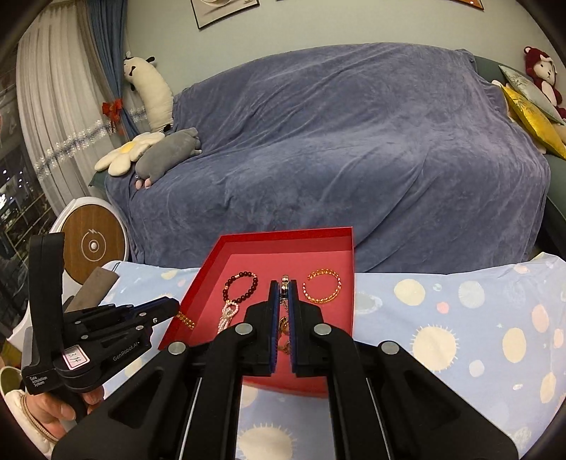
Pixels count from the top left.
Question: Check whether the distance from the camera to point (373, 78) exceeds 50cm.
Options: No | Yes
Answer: Yes

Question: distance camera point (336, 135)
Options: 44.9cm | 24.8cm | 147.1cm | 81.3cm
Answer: 81.3cm

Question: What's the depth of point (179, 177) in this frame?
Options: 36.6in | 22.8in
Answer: 36.6in

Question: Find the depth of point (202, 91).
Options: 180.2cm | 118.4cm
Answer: 118.4cm

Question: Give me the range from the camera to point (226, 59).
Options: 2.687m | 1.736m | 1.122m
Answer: 1.122m

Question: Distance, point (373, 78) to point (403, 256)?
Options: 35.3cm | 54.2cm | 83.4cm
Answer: 83.4cm

